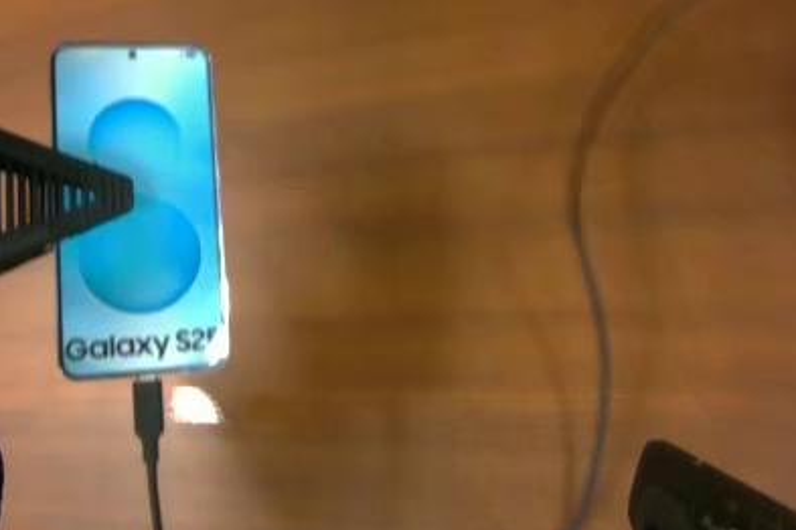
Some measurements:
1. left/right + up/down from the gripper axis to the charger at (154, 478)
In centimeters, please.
The gripper should go 10.0 centimeters left and 23.5 centimeters down.
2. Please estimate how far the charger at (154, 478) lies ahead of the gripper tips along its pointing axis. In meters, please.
Around 0.231 meters to go.
